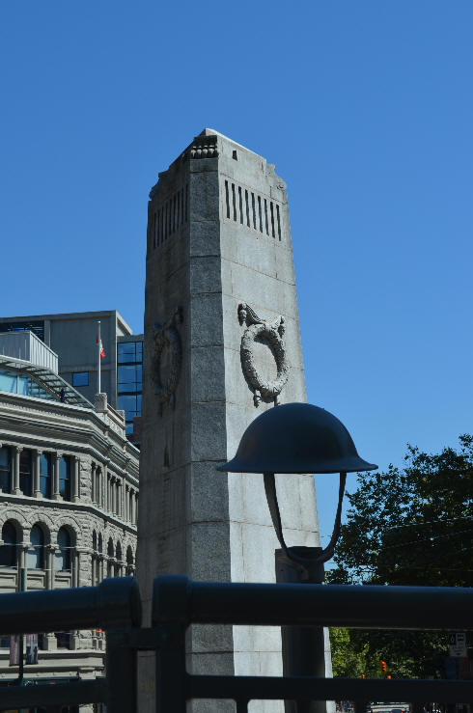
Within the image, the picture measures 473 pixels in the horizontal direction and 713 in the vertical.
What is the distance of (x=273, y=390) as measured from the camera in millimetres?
13789

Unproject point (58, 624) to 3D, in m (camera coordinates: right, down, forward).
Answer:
(-0.49, 0.74, 2.81)

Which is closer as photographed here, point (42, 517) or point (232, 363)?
point (232, 363)

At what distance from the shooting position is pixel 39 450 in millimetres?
57469

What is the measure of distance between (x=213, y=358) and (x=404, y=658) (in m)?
44.6

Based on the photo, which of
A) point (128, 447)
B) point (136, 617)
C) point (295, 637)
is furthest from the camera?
point (128, 447)

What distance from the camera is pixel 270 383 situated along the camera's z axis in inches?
543

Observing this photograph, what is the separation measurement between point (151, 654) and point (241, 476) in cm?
353

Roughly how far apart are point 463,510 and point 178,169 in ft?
109

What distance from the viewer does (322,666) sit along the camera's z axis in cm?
516

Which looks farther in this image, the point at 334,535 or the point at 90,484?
the point at 90,484

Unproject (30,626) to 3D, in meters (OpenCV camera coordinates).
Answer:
(-0.57, 0.75, 2.82)

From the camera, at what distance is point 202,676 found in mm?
2822

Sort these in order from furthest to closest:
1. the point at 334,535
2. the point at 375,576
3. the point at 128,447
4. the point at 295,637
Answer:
the point at 128,447, the point at 375,576, the point at 334,535, the point at 295,637

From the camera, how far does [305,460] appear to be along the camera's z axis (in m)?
5.69

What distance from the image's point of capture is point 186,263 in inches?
540

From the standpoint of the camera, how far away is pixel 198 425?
42.4 feet

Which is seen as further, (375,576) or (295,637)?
(375,576)

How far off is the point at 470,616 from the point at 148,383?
11.7 m

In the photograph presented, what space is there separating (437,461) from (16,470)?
23.1 m

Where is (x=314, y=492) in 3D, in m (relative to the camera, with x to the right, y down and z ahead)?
(1.07, 1.87, 13.92)

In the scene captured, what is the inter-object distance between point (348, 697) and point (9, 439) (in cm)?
5449

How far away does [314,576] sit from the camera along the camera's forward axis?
5.77 m
